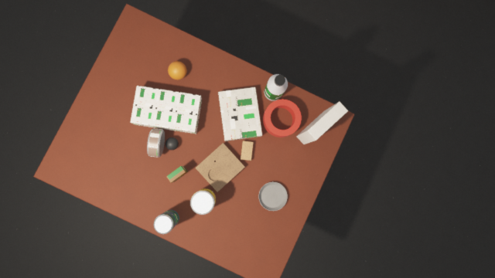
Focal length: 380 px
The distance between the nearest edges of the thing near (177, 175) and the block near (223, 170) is 2.7 centimetres.
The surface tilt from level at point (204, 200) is 0 deg.
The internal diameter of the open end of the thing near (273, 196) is 8.6 centimetres.
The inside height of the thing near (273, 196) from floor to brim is 1.1 centimetres.
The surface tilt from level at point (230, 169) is 0 deg.
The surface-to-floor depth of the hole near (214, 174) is 0.7 centimetres.
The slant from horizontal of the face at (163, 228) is 1 deg.
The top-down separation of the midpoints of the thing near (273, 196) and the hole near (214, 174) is 19.1 centimetres.
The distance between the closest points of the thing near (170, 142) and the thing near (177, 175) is 5.6 centimetres.
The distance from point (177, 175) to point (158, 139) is 11.8 centimetres.
